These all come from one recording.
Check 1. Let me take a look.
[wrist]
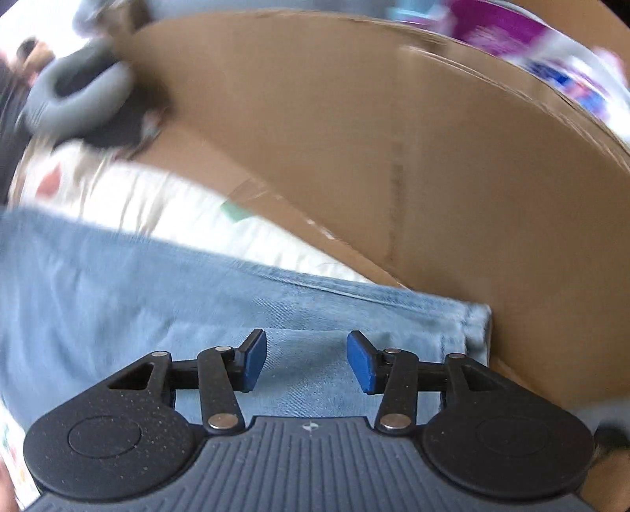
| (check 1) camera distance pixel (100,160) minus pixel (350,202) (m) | 0.17 |
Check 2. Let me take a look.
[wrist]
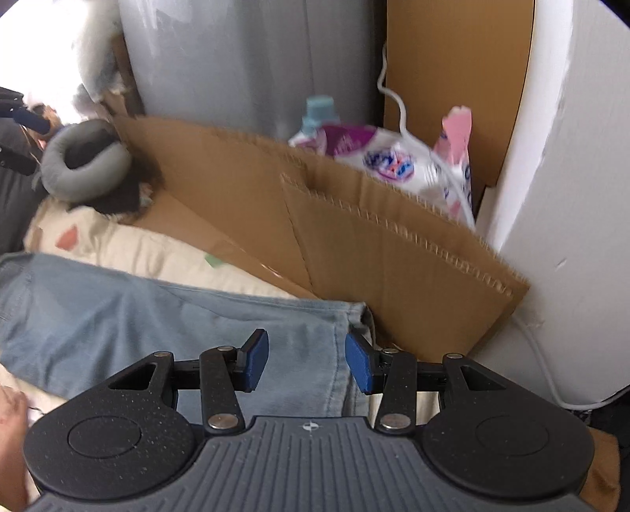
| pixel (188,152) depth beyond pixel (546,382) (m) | 0.24 |
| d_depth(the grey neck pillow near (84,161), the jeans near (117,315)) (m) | 0.15 |
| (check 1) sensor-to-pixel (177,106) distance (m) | 0.44 |
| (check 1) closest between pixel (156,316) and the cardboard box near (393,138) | cardboard box near (393,138) |
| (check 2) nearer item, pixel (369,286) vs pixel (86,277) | pixel (369,286) |
